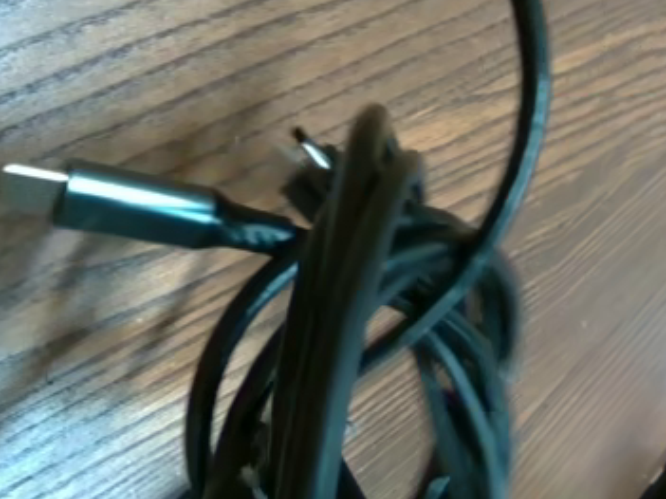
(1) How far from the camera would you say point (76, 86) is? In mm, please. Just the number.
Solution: 116
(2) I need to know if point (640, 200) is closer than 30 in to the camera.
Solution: yes
